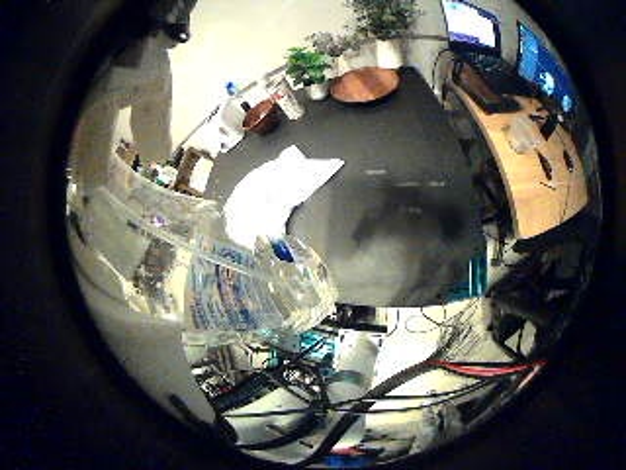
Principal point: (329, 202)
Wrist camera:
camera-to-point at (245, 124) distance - 57.5 centimeters
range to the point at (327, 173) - 39.7 centimeters
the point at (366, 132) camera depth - 42.3 centimeters
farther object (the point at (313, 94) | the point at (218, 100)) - The point at (218, 100)
